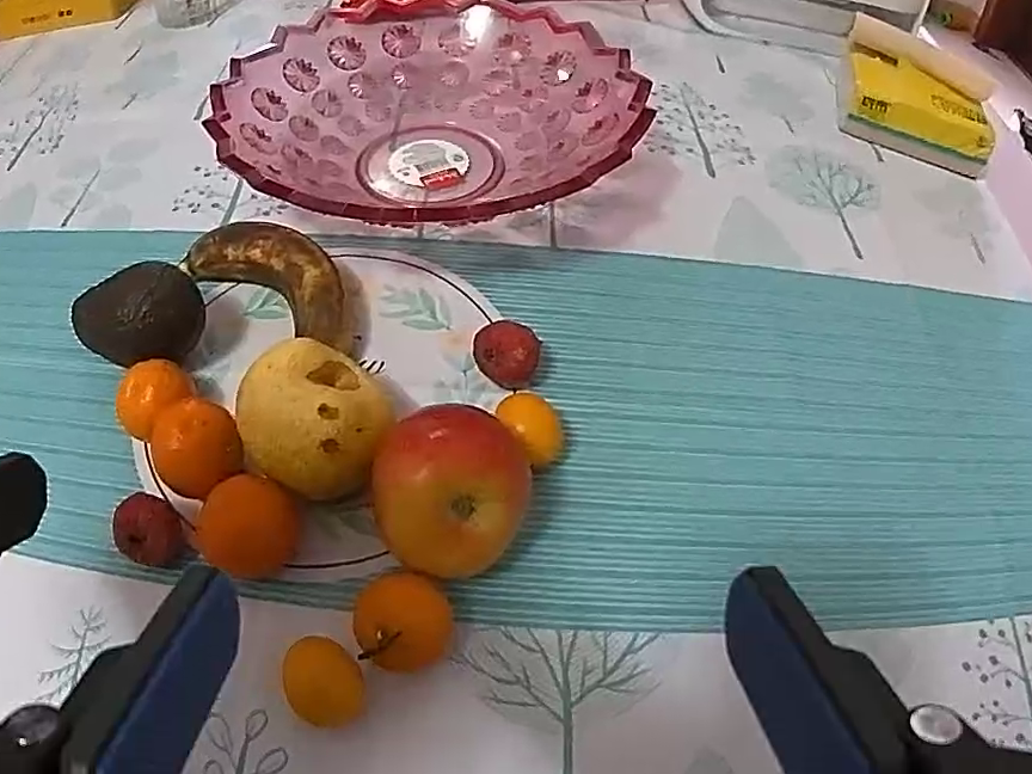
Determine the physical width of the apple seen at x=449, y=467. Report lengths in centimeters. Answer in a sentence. From the image, the width of the apple seen at x=449, y=467 is estimated at 6.1 cm.
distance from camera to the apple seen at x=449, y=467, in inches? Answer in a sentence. The camera sees the apple seen at x=449, y=467 at a depth of 10.7 in.
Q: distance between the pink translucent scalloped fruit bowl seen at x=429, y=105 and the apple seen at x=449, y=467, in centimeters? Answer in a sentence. The 3D distance between the pink translucent scalloped fruit bowl seen at x=429, y=105 and the apple seen at x=449, y=467 comes to 33.1 cm.
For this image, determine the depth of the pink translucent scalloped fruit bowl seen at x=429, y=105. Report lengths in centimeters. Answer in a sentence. The pink translucent scalloped fruit bowl seen at x=429, y=105 sits 50.7 cm from the camera.
